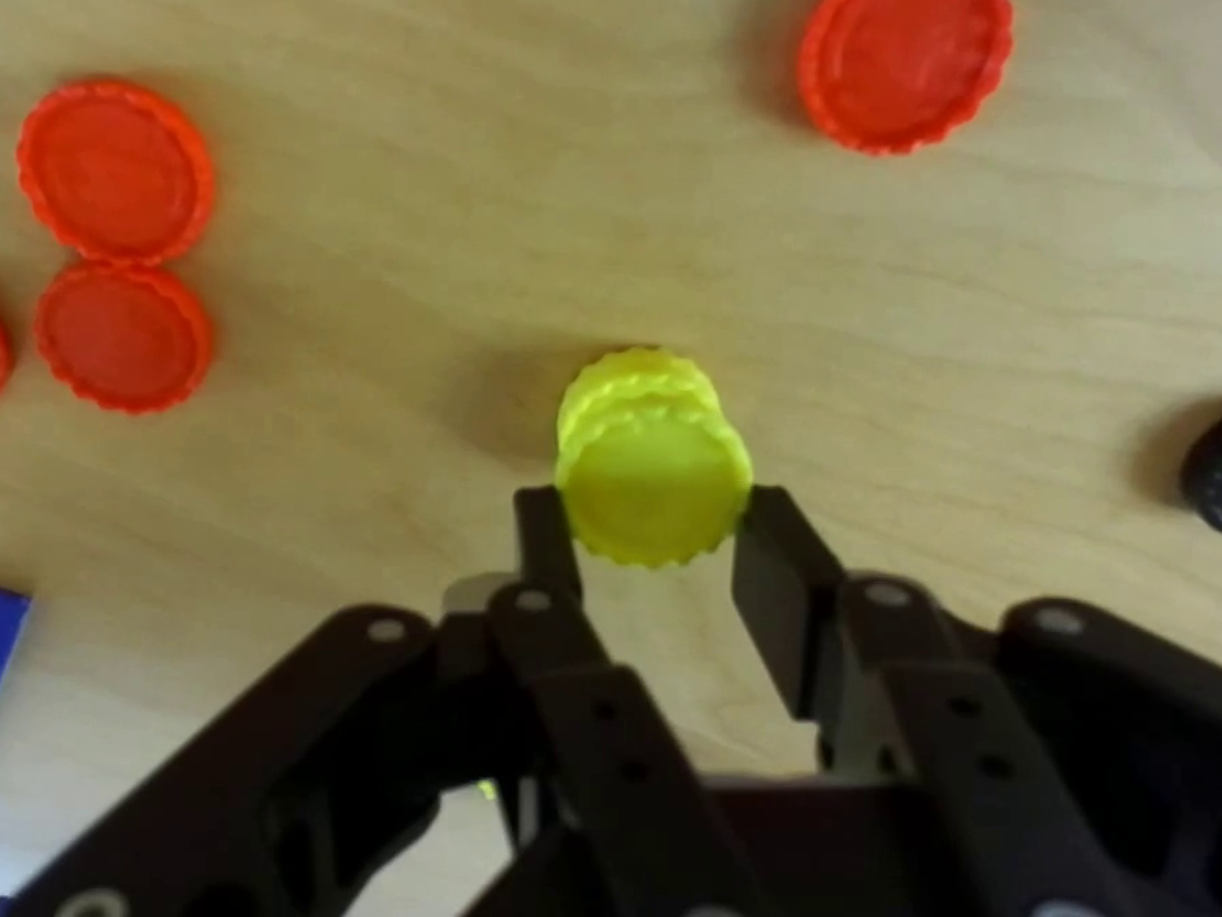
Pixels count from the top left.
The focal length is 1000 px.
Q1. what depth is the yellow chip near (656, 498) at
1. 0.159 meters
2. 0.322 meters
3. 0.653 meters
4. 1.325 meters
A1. 1

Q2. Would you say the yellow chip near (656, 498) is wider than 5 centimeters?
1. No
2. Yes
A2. 1

